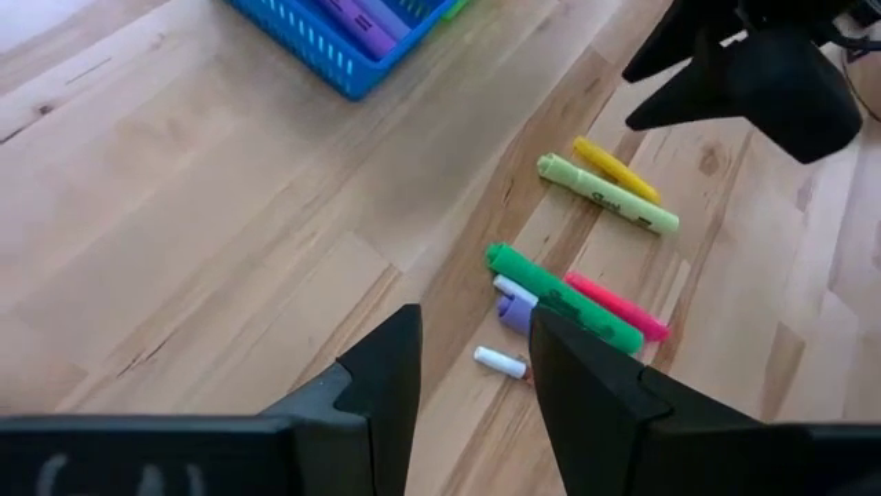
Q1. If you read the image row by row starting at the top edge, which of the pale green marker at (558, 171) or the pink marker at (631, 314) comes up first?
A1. the pale green marker

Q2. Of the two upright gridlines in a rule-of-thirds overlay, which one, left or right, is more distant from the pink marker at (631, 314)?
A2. left

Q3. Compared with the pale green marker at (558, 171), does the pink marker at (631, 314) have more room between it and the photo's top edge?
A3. yes

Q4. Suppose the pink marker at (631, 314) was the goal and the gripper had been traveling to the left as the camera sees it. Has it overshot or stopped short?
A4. overshot

